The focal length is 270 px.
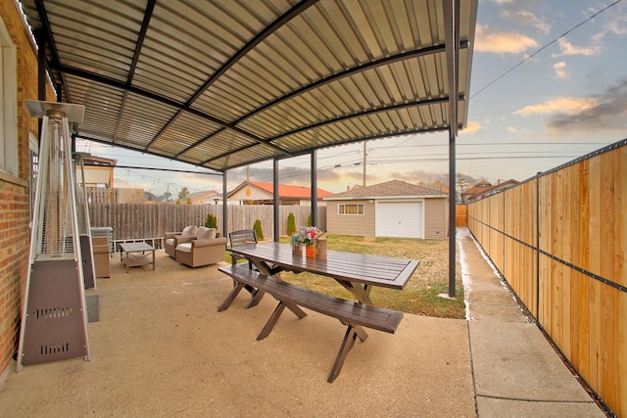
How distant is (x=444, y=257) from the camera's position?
27.5ft

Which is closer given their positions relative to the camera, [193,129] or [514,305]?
[514,305]

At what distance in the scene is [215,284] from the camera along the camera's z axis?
5.17 metres

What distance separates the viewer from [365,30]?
101 inches

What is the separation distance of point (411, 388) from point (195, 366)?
190 centimetres

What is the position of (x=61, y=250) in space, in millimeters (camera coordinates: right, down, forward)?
(-2664, 435, 2820)

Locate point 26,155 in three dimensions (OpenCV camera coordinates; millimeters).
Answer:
(-3029, -570, 2822)

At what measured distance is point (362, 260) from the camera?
3.28 meters

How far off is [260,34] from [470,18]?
196cm

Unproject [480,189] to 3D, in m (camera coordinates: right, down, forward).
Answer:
(24.69, -2.90, 39.47)

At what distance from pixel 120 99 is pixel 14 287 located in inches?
147

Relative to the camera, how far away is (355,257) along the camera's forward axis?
11.5 feet

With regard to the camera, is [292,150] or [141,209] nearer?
[292,150]

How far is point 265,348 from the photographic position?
9.16ft

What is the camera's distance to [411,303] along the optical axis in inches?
162

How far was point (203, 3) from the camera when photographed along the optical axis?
244 centimetres

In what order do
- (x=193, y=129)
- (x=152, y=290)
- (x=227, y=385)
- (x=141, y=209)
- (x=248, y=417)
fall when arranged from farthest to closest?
(x=141, y=209), (x=193, y=129), (x=152, y=290), (x=227, y=385), (x=248, y=417)

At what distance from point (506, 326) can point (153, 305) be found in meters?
4.83

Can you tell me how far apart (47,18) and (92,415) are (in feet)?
12.7

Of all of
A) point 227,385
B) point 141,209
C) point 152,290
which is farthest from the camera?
point 141,209

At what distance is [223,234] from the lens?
1013 cm

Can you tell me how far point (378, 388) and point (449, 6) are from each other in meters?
2.95

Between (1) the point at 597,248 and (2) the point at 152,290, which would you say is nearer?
(1) the point at 597,248
